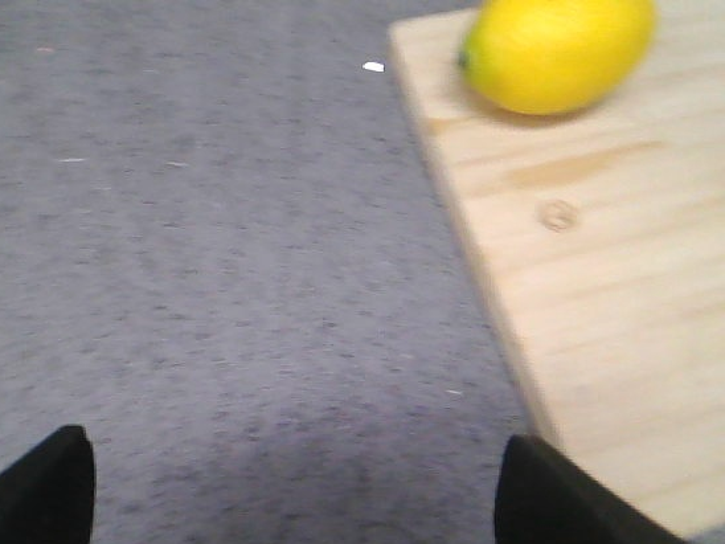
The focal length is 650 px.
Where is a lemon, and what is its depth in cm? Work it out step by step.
Location: (537, 56)
Edges: (459, 57), (642, 57)
Size in the image = 642 - 459 = 183 px
Real size ≈ 7.7 cm
Depth = focal length * real size / size in the image = 650 * 7.7 / 183 = 27.3 cm
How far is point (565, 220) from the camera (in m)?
0.284
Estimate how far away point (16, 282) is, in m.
0.282
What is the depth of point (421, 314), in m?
0.281
